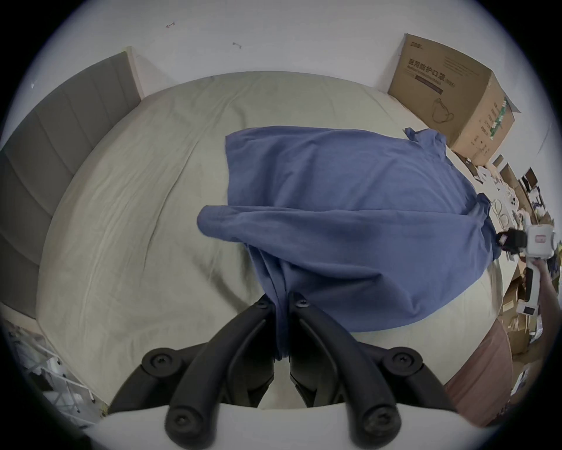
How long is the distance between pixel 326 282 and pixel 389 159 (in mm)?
267

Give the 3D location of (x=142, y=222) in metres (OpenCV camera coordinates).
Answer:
(-0.185, -0.005, 0.172)

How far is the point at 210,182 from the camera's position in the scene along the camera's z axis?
0.674 feet

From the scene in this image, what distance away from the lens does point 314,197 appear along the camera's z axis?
0.203 metres

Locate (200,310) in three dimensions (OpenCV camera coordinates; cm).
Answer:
(-7.6, 8.0, 13.3)

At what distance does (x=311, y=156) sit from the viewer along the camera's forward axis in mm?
237

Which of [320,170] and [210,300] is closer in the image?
[210,300]

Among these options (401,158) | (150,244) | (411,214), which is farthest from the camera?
(401,158)

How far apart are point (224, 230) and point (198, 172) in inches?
4.64

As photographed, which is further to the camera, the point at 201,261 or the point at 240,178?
the point at 240,178

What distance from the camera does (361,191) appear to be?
21.2cm

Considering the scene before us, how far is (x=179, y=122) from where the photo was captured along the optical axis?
0.981 ft

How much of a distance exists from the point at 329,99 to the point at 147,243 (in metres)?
0.558

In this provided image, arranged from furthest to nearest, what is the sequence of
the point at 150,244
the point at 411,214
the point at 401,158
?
the point at 401,158 → the point at 411,214 → the point at 150,244

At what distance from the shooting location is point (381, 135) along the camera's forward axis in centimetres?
30.2

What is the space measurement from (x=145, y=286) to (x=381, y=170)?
373 mm

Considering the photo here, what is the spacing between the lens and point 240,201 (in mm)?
191

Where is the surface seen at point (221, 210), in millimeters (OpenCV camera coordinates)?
(-67, -17, 177)

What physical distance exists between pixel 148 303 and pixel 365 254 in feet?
0.795

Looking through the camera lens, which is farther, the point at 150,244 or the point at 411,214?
the point at 411,214

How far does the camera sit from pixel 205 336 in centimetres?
12.2

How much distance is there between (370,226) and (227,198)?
17.5 centimetres

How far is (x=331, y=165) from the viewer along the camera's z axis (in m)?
0.235
